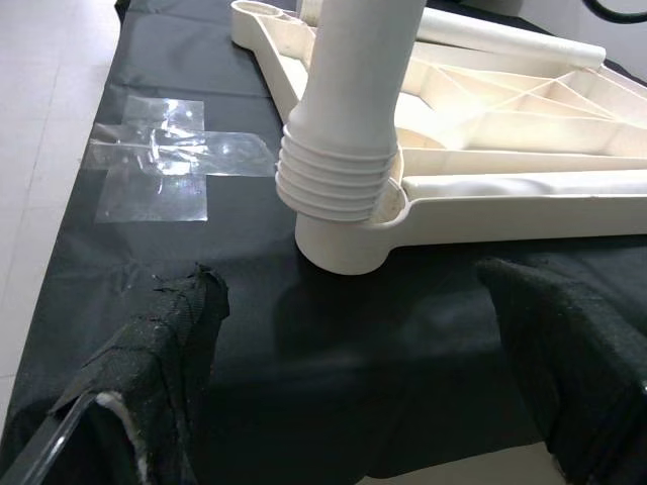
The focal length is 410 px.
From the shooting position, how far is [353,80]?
15.6cm

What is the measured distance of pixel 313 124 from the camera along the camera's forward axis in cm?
16.6

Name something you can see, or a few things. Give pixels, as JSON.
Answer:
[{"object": "black cloth", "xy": [152, 294]}]

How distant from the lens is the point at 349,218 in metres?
0.184

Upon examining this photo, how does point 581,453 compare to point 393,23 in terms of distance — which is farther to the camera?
point 393,23

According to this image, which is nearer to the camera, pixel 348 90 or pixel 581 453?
pixel 581 453

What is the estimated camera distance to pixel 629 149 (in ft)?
1.240

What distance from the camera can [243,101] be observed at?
341 mm

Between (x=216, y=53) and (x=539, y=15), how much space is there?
2.741 ft

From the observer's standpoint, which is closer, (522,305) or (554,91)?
(522,305)

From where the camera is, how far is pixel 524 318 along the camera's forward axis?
0.084m

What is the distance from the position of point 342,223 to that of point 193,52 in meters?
0.308

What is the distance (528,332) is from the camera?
0.271 ft

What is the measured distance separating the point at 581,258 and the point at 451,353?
0.136 meters

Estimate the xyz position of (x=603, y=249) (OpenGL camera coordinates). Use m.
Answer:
(0.190, -0.005, -0.276)

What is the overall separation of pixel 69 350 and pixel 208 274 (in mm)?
97

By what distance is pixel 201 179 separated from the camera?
0.251 meters

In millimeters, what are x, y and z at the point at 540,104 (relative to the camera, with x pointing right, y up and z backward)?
(209, 133, -393)
